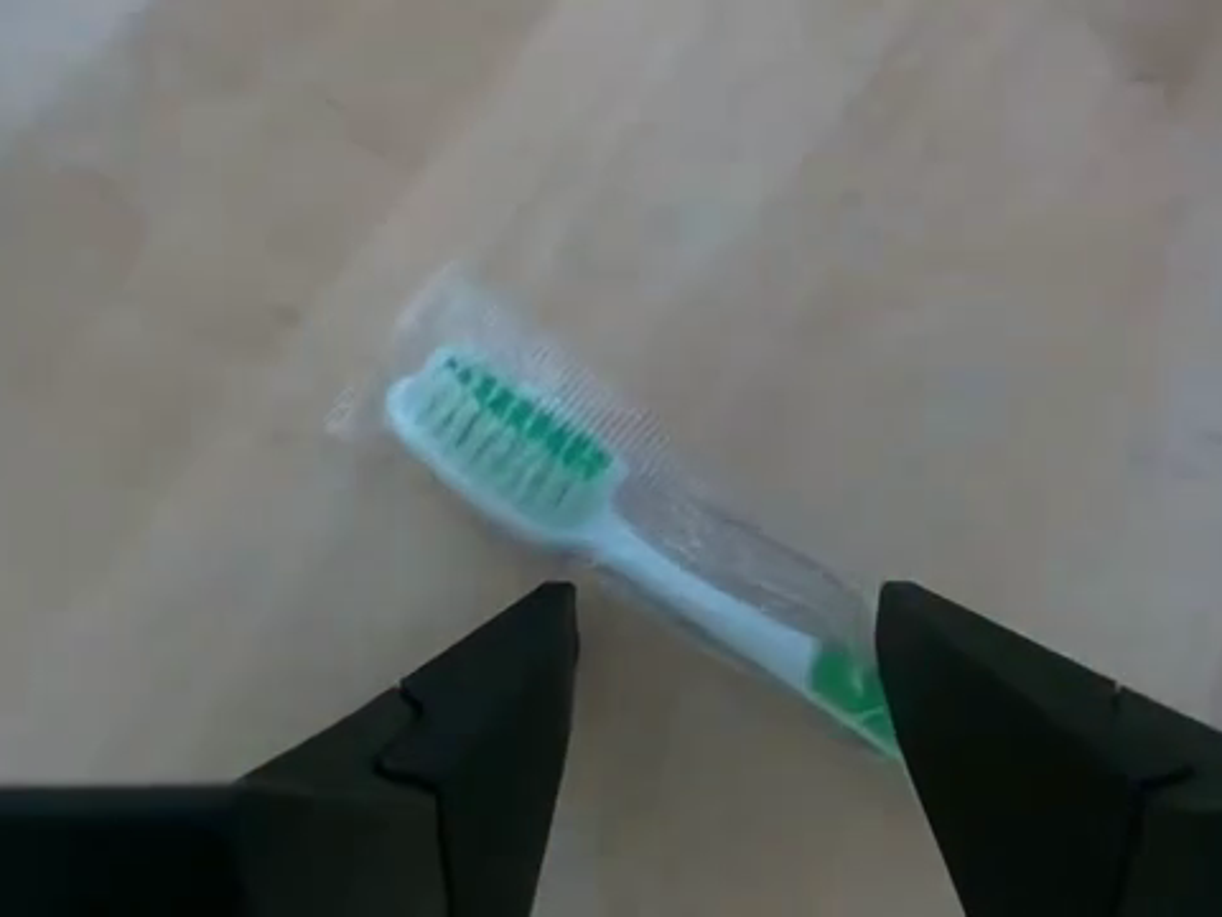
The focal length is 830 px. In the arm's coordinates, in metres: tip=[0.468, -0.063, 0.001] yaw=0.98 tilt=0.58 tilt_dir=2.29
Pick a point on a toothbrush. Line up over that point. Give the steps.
Toothbrush: pixel (505, 449)
Where the gripper would land: (719, 611)
Offset right in the image ≈ -0.029 m
Offset up in the image ≈ 0.020 m
Image right, in the arm's axes = (cos(yaw), sin(yaw)) = (cos(0.98), sin(0.98)) = (0.557, 0.830)
Image up, in the arm's axes = (-sin(yaw), cos(yaw)) = (-0.830, 0.557)
Move = offset right · image right + offset up · image up = -0.029 · (0.557, 0.830) + 0.020 · (-0.830, 0.557) = (-0.033, -0.013) m
Goal = tip + move = (0.468, -0.063) + (-0.033, -0.013) = (0.435, -0.076) m
Length of the move = √((-0.033)² + (-0.013)²) = 0.035 m
Lined up already (within 0.02 m)? 0.035 ≥ 0.02, so no
